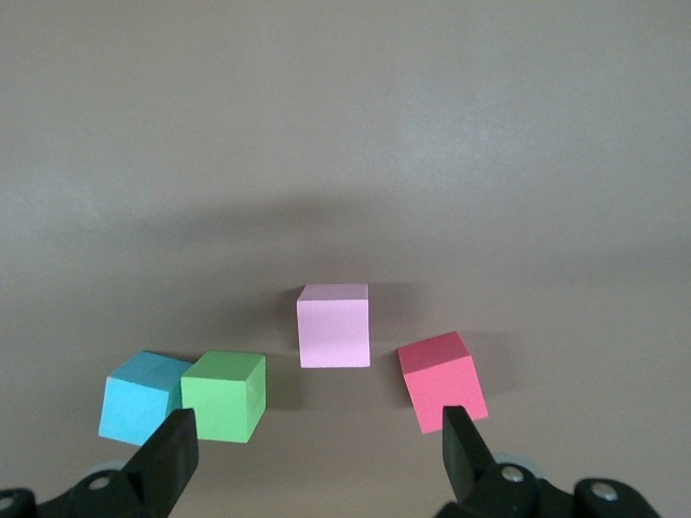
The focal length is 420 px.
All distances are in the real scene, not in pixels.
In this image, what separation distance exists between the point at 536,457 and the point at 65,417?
0.501 metres

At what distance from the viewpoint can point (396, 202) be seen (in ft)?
1.271

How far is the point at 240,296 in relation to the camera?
412mm

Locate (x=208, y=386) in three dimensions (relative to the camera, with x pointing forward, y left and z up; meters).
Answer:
(0.366, 0.122, -0.111)

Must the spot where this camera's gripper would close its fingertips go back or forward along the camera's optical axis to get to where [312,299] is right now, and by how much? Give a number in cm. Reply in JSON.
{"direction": "forward", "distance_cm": 18.8}

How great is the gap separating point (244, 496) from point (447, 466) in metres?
0.394

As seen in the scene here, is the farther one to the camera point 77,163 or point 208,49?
point 77,163

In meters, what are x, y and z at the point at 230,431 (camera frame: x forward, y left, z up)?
(0.371, 0.105, -0.152)

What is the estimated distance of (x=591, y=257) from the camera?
38.6 cm

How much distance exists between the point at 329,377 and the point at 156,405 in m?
0.163

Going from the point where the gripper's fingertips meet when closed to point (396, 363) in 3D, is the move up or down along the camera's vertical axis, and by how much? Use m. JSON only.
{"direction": "down", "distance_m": 0.042}

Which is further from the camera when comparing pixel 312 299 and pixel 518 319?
pixel 518 319

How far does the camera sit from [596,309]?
395mm

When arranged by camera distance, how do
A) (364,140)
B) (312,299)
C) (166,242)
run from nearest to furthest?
(312,299) < (364,140) < (166,242)

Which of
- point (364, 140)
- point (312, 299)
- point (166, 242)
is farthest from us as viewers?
point (166, 242)

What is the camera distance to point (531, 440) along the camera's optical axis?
423 mm

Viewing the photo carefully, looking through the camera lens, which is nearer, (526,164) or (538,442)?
(526,164)

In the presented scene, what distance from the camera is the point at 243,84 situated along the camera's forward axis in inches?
14.78

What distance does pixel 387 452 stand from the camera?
435mm

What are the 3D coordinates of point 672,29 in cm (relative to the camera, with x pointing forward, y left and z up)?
(34.8, -27.1, 19.4)

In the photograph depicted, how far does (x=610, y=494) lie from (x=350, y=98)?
0.347 m

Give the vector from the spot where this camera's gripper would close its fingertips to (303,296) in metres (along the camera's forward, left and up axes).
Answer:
(0.198, 0.027, 0.029)

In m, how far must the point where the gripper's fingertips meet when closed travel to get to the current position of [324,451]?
0.309

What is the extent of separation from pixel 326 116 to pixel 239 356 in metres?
0.245

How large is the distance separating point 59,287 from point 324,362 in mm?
287

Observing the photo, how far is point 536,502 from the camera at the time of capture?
0.317 ft

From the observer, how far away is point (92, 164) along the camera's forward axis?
0.396 m
